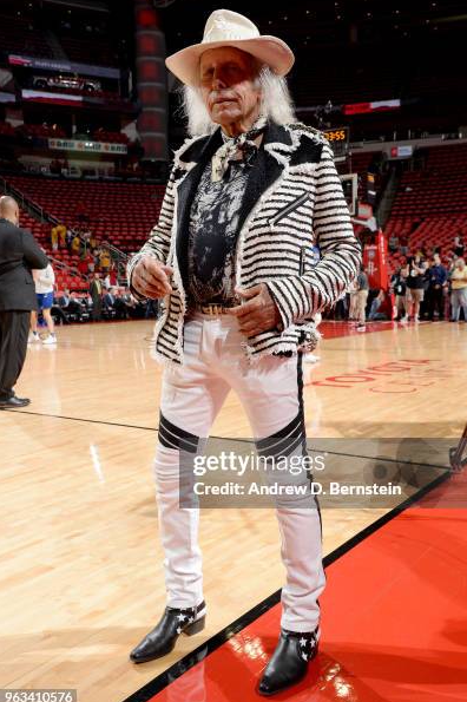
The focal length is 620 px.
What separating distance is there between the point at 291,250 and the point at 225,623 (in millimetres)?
1006

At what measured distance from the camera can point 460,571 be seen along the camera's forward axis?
77.2 inches

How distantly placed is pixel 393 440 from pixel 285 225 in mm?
2407

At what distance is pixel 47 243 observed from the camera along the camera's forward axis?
1887cm

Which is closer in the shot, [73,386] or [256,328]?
[256,328]

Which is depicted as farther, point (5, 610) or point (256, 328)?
point (5, 610)

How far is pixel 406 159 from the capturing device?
2503 centimetres

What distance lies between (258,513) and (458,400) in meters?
2.60

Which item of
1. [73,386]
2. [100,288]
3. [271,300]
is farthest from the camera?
[100,288]

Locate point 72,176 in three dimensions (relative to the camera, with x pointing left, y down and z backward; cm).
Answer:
(651, -705, -2510)

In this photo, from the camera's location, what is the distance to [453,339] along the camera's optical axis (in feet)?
29.6

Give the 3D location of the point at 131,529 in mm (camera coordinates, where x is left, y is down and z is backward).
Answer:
(388, 677, -2357)

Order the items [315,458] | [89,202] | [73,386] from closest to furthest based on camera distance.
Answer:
1. [315,458]
2. [73,386]
3. [89,202]

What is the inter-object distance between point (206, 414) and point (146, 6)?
87.4 ft

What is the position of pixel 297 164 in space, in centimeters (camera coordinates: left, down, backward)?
(-14, -42, -138)

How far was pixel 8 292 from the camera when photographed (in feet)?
14.4

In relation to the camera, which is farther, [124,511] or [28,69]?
[28,69]

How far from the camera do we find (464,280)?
445 inches

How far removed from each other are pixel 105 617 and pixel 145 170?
25814 millimetres

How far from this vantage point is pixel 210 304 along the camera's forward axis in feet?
4.69

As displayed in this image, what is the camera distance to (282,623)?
4.79 ft

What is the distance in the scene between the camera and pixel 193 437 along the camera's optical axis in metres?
1.51

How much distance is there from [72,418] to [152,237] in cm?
286
